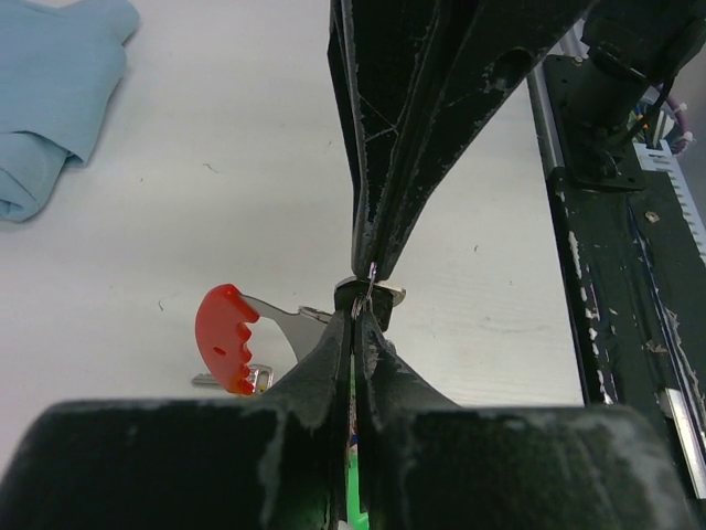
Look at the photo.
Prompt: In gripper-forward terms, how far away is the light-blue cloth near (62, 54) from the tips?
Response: Approx. 29.8 cm

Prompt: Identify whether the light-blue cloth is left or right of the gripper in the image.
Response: Left

